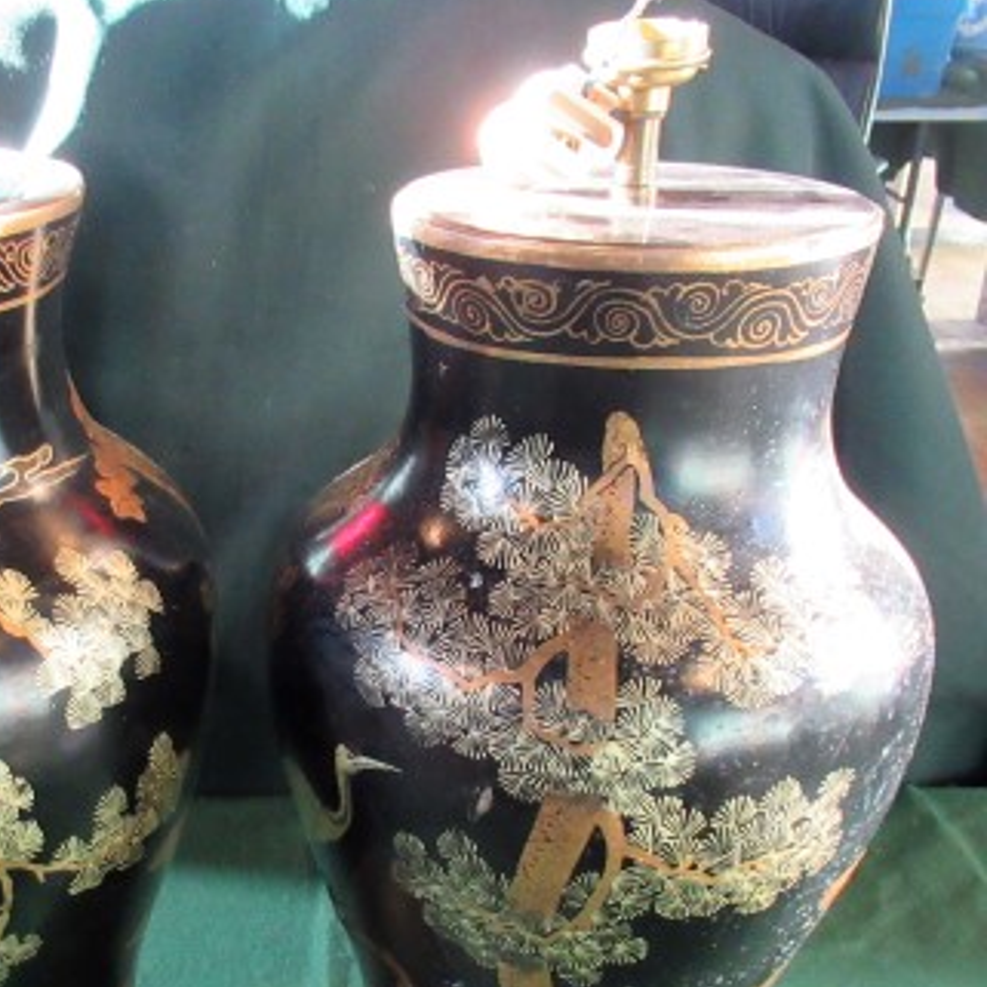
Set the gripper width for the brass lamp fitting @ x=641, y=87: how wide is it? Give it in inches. 1.4 inches
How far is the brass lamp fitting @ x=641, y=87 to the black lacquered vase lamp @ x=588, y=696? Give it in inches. 7.8 inches
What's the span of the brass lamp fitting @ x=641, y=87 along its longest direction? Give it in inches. 2.5 inches
